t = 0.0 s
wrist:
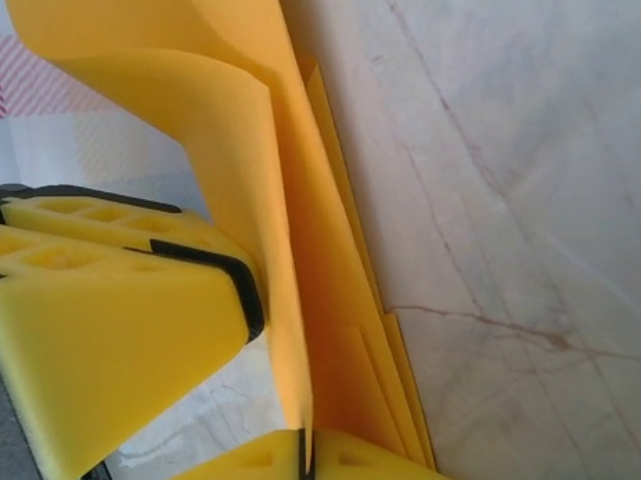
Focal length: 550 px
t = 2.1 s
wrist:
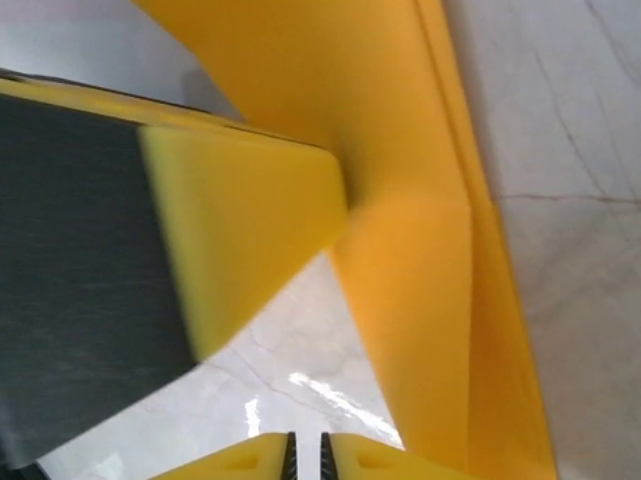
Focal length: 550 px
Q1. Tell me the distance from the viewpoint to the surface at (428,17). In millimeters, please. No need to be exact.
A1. ~85 mm

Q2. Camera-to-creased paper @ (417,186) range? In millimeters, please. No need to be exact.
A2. ~94 mm

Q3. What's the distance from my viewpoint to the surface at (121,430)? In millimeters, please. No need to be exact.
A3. ~236 mm

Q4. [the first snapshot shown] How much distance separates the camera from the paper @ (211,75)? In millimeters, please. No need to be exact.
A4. ~91 mm

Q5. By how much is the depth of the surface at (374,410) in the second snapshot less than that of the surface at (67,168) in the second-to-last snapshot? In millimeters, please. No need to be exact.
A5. 181 mm

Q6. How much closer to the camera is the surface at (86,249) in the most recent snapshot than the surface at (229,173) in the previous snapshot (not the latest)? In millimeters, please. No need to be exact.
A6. 31 mm

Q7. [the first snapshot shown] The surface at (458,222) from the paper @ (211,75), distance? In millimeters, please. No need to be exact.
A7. ~50 mm

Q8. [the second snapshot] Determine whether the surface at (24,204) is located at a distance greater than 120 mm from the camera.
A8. nope

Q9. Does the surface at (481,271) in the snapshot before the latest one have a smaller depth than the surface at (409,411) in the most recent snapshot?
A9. yep

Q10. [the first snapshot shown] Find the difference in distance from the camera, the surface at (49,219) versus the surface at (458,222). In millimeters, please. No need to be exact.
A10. ~49 mm

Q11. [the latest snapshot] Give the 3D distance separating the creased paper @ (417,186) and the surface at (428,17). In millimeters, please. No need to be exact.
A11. ~27 mm

